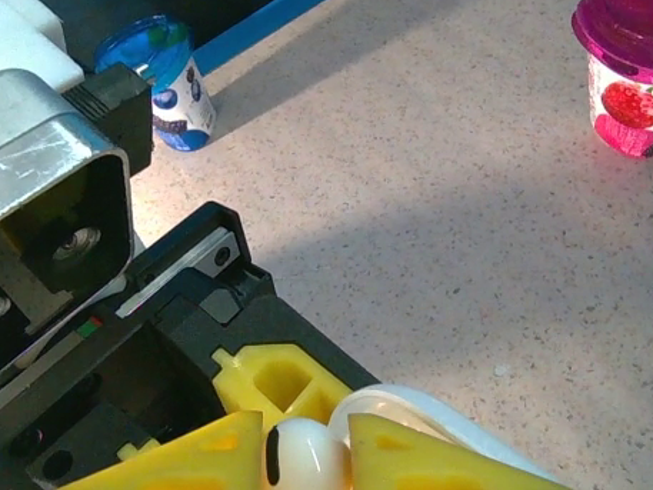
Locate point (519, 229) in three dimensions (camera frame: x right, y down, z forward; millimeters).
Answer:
(141, -12, 415)

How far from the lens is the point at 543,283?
388 mm

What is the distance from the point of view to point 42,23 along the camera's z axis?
0.336 ft

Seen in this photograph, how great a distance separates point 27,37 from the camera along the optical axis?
9.9 cm

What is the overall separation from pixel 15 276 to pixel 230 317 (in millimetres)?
53

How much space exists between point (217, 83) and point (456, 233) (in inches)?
13.27

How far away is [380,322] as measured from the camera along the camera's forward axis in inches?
15.90

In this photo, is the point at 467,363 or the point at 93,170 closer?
the point at 93,170

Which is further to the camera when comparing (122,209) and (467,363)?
(467,363)

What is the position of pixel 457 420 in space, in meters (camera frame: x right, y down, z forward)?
(0.022, 0.029, 0.094)

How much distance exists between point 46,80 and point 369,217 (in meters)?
0.371

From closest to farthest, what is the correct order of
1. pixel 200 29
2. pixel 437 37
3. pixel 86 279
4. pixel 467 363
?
pixel 86 279
pixel 467 363
pixel 437 37
pixel 200 29

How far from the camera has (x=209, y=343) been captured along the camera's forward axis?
0.406 feet

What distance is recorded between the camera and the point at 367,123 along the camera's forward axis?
51.8cm

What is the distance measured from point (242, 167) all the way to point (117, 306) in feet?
1.336

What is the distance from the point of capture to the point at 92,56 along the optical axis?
2.058 feet

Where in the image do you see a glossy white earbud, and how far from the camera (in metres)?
(305, 480), 0.085 metres

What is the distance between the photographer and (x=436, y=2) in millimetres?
590
